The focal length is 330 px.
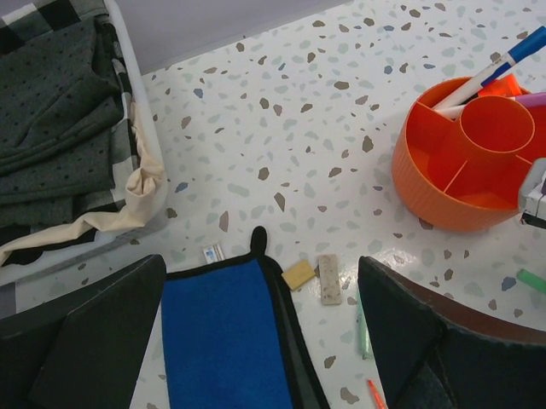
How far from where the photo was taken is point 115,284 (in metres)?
0.10

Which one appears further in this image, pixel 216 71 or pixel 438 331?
pixel 216 71

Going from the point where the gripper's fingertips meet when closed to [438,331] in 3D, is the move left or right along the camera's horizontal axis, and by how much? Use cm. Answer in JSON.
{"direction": "right", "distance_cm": 4.5}

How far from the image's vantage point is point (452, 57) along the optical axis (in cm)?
47.0

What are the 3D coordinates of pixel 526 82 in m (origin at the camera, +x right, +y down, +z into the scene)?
(0.334, -0.168, 0.443)

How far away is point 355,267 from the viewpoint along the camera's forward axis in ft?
1.24

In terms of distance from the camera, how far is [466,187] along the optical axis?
0.34 meters

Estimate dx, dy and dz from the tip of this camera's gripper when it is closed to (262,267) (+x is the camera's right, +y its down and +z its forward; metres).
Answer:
(-0.010, 0.045, 0.230)

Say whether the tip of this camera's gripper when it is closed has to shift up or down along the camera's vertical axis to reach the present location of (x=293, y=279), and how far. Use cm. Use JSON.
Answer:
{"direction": "down", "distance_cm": 5.6}

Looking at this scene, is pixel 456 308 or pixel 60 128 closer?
pixel 456 308

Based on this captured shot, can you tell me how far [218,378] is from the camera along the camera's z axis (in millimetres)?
342

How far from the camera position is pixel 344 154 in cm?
43.2

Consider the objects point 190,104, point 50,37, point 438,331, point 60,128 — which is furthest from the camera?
point 190,104

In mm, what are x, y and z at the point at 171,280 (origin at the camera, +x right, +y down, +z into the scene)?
(-116, 80, 360)

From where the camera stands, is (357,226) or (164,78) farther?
(164,78)

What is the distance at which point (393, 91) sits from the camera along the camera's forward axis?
45.9cm

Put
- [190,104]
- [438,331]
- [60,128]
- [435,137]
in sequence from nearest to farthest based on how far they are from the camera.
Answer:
[438,331], [60,128], [435,137], [190,104]

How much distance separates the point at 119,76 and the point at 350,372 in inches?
15.93

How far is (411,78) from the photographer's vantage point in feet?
1.52

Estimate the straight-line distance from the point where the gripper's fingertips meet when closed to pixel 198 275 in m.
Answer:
0.23

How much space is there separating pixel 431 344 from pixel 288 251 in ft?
1.03

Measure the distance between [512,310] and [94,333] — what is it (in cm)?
39.6

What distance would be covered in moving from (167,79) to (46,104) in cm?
21.8

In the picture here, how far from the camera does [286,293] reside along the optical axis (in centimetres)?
37.1

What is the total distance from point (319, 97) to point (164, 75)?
9.66 inches

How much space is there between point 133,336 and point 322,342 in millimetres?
276

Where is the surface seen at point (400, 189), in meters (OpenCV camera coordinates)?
(0.133, -0.019, 0.361)
